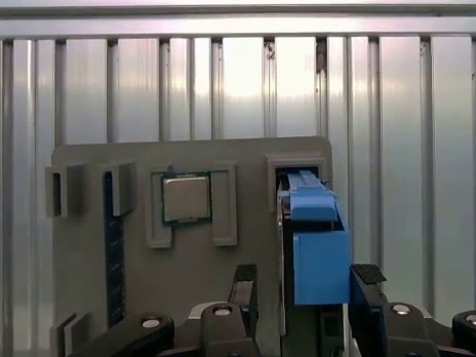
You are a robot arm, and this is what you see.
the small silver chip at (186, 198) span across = 0.031 meters
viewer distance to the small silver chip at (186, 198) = 0.289 meters
